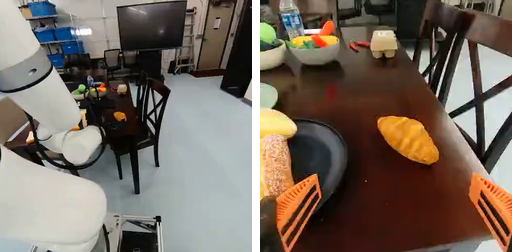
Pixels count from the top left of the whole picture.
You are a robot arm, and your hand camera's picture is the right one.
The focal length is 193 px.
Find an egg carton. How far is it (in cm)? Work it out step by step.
Position in the image: (382, 42)
Opposite edges: (370, 44), (397, 44)
Size in the image = 397 - 370 = 27 px
Physical size ~ 9.4 cm
Depth = focal length * physical size / size in the image = 193 * 9.4 / 27 = 67.2 cm
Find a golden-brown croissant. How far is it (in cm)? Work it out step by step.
Position in the image: (408, 140)
Opposite edges: (393, 149), (424, 128)
Size in the image = sqrt((424 - 393)**2 + (149 - 128)**2) = 37 px
Physical size ~ 6.3 cm
Depth = focal length * physical size / size in the image = 193 * 6.3 / 37 = 32.9 cm
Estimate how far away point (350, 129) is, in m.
0.396
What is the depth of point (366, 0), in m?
2.967
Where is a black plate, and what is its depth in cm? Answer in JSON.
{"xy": [323, 154], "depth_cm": 33.6}
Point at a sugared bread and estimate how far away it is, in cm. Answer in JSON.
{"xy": [264, 169], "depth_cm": 23.8}
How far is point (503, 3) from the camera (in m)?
3.792
